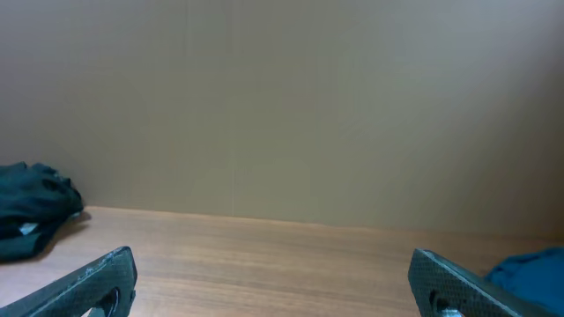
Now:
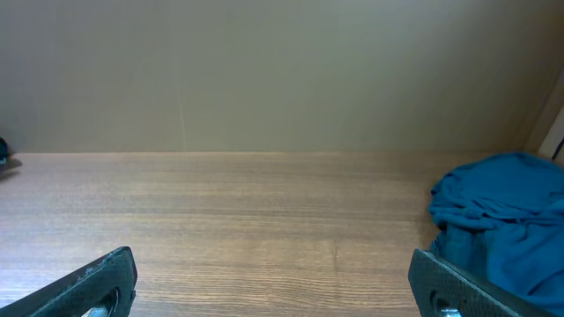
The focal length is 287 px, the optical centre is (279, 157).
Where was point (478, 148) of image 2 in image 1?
[531, 236]
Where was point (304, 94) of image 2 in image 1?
[347, 172]
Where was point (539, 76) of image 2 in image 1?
out of view
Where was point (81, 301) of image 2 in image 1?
on the gripper
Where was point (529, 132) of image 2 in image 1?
out of view
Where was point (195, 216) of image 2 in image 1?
[240, 288]
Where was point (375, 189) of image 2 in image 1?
hidden
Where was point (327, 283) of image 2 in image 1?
out of view
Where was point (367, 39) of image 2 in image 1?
[410, 126]
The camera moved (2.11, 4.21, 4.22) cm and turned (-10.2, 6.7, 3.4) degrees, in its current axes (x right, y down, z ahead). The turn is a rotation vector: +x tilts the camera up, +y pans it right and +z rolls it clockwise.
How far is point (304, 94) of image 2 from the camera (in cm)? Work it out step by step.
Same point in image 1: (347, 172)
Lens distortion: small
Corrected for the turn = (347, 172) rotated by (10.2, -6.7, -3.4) degrees = (312, 118)
Disparity in y = 118 - 94 = 24 px
Pixels from centre = 118 - 157 = -39 px
Depth = (focal length * move down - pixels from centre * move ahead) / disparity = (287 * 4.21 - (-39) * 4.22) / 24 = (1208.27 - (-164.58)) / 24 = 1372.85 / 24 = 57.2 cm
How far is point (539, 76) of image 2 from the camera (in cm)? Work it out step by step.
Same point in image 1: out of view, so can't triangulate
Depth ≈ 53.4 cm
